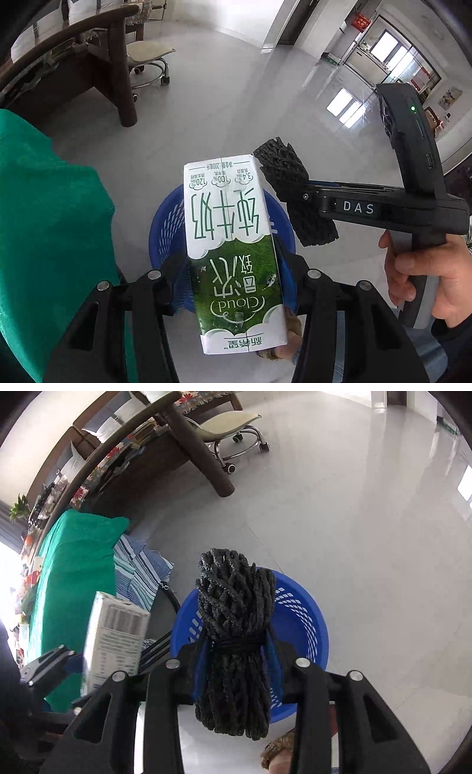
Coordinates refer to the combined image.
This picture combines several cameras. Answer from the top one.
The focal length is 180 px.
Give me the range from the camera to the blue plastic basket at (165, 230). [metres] ~0.288 metres.
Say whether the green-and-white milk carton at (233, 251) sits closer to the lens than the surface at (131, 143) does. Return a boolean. True
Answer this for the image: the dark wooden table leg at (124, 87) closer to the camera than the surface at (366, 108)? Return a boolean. True
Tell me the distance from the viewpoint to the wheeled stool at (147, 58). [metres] ~0.504 metres.
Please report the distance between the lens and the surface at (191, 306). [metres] ~0.229 metres.
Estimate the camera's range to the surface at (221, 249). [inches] ~3.8 inches.
